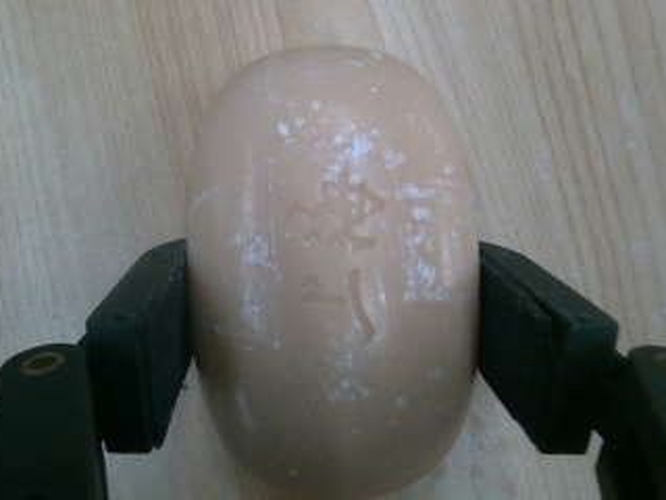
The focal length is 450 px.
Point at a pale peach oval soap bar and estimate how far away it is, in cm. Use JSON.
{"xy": [334, 271], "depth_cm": 6.9}
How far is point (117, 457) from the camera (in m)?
0.102
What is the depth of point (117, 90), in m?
0.110
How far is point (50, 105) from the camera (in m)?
0.109
